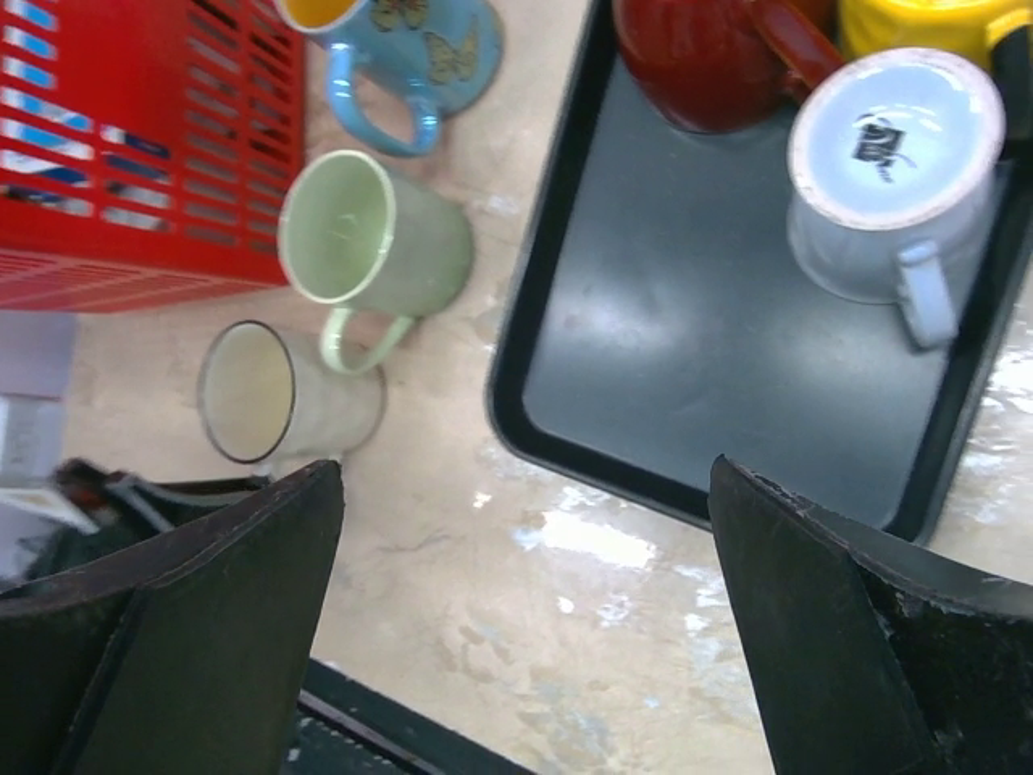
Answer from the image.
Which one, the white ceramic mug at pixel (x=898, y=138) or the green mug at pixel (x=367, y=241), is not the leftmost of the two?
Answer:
The white ceramic mug.
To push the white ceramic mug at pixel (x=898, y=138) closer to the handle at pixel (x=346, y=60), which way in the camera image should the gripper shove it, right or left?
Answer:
Left.
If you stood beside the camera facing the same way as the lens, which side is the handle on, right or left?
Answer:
Left.
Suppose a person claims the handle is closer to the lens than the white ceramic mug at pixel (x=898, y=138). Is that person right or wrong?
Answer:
Wrong.
